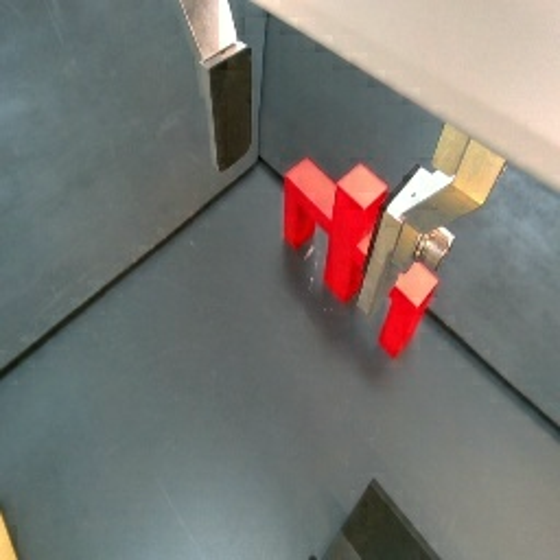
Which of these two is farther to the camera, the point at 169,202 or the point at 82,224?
the point at 169,202

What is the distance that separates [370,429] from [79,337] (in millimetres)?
279

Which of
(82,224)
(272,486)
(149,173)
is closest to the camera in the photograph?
(272,486)

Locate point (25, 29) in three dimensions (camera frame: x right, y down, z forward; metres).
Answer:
(-0.220, -0.168, 0.301)

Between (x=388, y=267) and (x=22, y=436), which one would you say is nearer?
(x=388, y=267)

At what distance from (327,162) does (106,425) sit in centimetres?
30.2

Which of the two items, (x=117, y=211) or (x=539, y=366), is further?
(x=117, y=211)

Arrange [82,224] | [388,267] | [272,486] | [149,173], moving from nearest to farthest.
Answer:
[388,267], [272,486], [82,224], [149,173]

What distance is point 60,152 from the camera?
1.050ft

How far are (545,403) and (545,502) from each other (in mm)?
59

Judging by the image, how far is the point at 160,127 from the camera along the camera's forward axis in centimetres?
37.0

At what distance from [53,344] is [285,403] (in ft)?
0.741

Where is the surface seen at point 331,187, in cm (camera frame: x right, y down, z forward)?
(5.6, -6.9, 32.9)

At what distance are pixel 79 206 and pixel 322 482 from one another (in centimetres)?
29.4

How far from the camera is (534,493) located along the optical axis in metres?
0.269

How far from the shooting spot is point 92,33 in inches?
12.83

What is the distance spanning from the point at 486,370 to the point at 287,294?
7.68 inches

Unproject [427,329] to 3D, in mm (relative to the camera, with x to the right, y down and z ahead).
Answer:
(152, 35, 337)

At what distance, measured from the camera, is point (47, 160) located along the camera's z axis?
0.315 m

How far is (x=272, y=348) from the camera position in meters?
0.326

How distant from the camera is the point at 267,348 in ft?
1.068

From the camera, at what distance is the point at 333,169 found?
15.42 inches

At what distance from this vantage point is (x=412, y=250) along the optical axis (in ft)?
0.351
